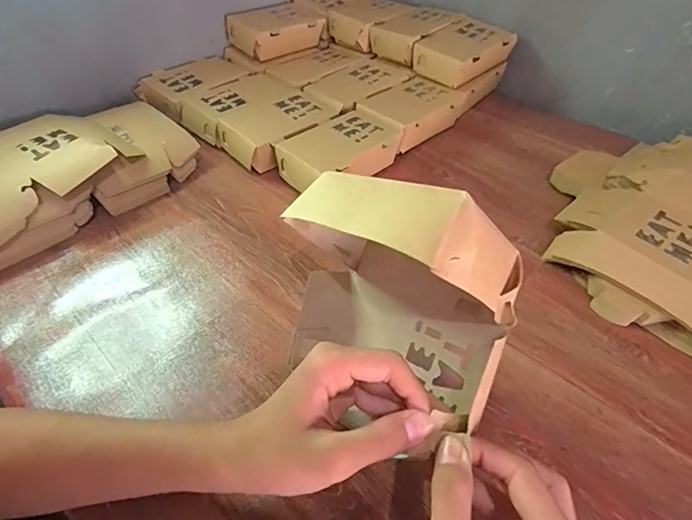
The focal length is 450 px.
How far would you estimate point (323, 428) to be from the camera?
0.255 m

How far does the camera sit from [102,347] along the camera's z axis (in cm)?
40.1

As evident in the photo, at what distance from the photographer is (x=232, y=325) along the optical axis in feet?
1.396

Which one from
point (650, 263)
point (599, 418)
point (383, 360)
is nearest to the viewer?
point (383, 360)

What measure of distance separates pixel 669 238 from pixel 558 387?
0.200m

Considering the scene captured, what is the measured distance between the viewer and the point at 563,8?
69.5cm

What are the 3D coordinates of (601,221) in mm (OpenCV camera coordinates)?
(261, -42, 477)

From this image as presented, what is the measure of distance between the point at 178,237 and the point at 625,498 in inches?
18.14

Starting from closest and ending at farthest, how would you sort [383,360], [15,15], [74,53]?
[383,360], [15,15], [74,53]

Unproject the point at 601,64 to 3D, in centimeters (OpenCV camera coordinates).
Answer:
(39.4, -30.4, 69.8)

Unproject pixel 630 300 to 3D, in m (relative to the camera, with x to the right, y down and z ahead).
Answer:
(0.262, 0.036, 0.438)

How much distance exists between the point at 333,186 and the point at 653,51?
610mm

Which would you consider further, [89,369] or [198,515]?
[89,369]

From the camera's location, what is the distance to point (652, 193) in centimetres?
49.8

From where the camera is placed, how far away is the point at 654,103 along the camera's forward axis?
0.675m

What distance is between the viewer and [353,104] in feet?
2.088

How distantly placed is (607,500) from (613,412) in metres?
0.070

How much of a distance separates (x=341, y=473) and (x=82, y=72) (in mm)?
819

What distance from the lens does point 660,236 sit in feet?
1.506

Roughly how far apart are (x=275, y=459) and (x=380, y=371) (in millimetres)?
75

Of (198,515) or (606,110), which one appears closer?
(198,515)

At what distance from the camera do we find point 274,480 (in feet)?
0.831

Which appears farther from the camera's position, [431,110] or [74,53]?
[74,53]
